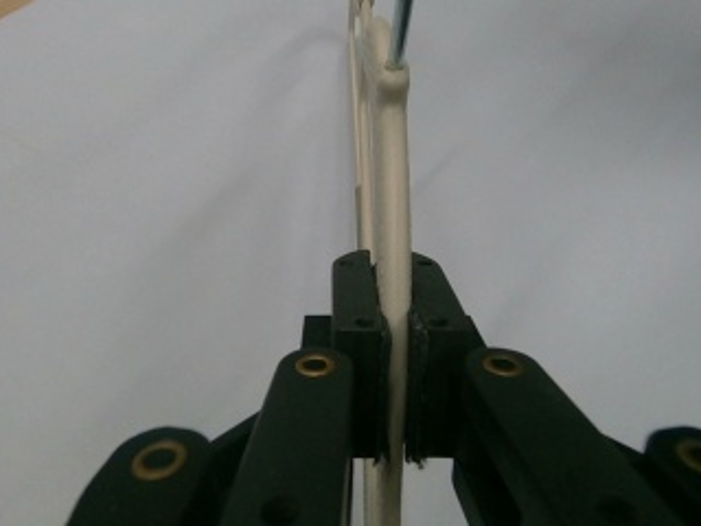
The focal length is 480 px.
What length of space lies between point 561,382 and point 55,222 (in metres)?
0.24

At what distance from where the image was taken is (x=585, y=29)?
29.5 centimetres

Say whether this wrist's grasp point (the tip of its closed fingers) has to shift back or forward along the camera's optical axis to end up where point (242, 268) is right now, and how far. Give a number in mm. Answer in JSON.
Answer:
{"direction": "forward", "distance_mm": 104}

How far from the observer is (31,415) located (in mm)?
186

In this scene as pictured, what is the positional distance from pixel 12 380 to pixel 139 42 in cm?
22.3

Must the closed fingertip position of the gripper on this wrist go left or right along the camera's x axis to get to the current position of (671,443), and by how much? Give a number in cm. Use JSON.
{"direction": "right", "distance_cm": 3.6}

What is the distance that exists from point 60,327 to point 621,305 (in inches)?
9.58

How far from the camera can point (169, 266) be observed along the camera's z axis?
0.720 feet

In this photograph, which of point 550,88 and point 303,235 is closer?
point 303,235

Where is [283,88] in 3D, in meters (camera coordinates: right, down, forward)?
(-0.039, -0.102, 0.277)

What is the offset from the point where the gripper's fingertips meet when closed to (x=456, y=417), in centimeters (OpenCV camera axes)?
(1.3, 1.9, -3.1)

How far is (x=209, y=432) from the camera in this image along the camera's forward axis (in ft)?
0.59

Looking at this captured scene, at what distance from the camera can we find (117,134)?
0.863 ft

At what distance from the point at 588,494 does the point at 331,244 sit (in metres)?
0.18

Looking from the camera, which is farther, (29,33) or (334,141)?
(29,33)

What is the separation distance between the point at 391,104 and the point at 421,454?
6.3cm

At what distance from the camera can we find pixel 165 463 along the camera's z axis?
57mm

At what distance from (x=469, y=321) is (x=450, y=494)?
112mm

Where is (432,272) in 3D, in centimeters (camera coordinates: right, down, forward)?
(1.8, 0.2, 10.7)

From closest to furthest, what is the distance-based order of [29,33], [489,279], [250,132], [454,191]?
1. [489,279]
2. [454,191]
3. [250,132]
4. [29,33]

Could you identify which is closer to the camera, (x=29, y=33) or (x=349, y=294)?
(x=349, y=294)

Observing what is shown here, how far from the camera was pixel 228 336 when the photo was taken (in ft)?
0.66

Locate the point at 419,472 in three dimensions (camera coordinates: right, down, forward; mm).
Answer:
(25, 76, 173)

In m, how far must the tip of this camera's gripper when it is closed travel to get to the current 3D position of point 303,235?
0.12

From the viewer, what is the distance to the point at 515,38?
0.961ft

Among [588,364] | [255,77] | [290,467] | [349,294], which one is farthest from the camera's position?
[255,77]

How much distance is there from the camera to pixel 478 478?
7.3 cm
